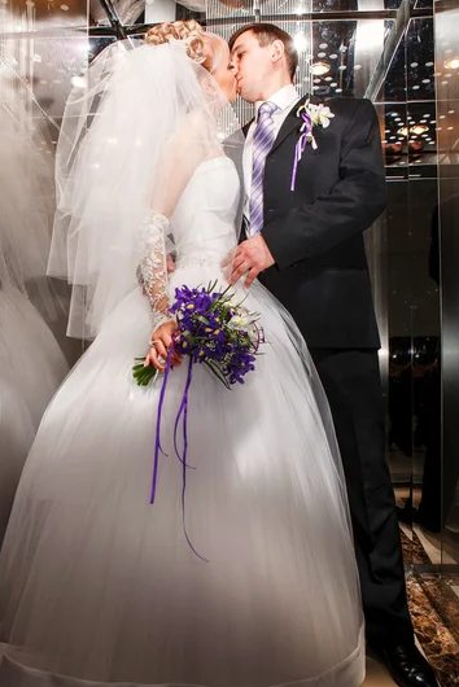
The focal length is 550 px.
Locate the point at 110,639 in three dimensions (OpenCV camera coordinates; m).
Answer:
(-0.25, 0.63, 1.16)

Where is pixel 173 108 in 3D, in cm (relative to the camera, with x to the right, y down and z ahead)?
(-16, -68, 159)

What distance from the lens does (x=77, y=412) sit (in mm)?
1412

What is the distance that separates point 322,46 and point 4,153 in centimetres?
110

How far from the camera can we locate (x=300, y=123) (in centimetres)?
177

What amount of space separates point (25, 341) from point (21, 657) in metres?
0.85

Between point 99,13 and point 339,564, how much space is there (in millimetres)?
1908

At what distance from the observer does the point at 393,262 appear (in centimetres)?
228

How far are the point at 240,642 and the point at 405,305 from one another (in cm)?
158

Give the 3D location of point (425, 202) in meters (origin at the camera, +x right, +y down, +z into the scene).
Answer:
(0.79, -0.57, 2.21)

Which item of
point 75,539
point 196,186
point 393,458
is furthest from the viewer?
point 393,458

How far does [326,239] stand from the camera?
5.48ft

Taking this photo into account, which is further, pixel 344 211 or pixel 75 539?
pixel 344 211

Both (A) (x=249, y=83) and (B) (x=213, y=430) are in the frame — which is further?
(A) (x=249, y=83)

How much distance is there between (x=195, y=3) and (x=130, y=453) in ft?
4.79

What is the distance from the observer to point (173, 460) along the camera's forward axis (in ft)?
4.25

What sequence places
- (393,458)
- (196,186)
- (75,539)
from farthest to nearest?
(393,458) → (196,186) → (75,539)

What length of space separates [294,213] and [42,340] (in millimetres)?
887

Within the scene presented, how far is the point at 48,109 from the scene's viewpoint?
1839 millimetres

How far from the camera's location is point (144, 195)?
5.08 feet

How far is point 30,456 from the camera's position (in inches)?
55.7

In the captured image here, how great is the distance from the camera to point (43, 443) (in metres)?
1.41

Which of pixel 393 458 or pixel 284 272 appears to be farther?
pixel 393 458
